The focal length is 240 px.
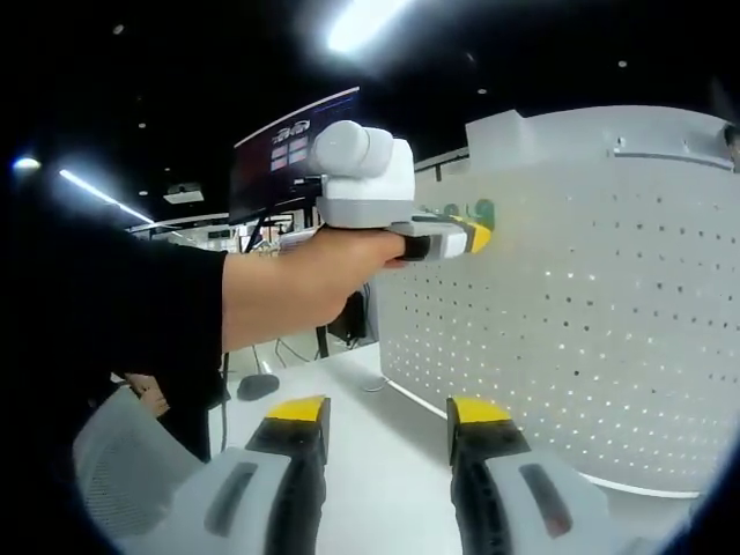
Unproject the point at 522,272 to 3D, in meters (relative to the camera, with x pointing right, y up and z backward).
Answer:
(0.152, 0.013, -0.238)

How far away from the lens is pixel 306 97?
2.06 m

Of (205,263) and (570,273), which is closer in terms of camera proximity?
(205,263)

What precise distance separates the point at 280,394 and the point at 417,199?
0.46 meters

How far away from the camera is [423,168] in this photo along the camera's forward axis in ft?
13.22

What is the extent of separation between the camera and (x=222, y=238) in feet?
16.91

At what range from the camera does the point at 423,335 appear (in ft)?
1.25

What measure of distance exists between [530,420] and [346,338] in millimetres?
2448

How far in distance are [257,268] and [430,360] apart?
1.012ft

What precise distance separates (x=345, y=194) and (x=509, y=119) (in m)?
3.00

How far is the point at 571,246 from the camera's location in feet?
0.61

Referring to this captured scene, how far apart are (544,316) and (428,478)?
24.4cm

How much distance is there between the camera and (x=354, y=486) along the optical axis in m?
0.23

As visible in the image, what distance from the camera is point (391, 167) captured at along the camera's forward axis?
0.499 feet

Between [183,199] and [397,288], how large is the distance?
247.73 inches

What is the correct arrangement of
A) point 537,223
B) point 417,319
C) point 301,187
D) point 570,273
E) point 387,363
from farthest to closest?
point 387,363 > point 417,319 > point 537,223 > point 570,273 > point 301,187

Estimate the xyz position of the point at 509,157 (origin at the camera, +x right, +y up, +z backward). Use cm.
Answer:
(139.4, 139.6, -219.4)

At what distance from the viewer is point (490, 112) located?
2164 mm

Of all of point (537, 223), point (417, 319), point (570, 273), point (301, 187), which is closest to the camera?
point (301, 187)

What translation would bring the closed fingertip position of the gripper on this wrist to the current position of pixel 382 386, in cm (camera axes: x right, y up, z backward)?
(-1.4, -15.7, -34.6)

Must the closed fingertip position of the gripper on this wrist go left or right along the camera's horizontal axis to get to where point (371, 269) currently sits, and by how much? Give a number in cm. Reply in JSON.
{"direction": "left", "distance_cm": 2.0}

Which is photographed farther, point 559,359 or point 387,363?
point 387,363

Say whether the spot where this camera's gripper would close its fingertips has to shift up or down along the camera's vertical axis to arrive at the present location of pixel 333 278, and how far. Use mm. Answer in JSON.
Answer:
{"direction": "up", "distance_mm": 59}

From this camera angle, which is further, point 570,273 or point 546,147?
point 546,147

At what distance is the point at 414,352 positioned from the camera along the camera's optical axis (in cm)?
40.7

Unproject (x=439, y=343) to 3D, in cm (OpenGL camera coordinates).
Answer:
(8.5, -9.1, -35.5)

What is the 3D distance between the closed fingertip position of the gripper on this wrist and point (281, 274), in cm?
10.2
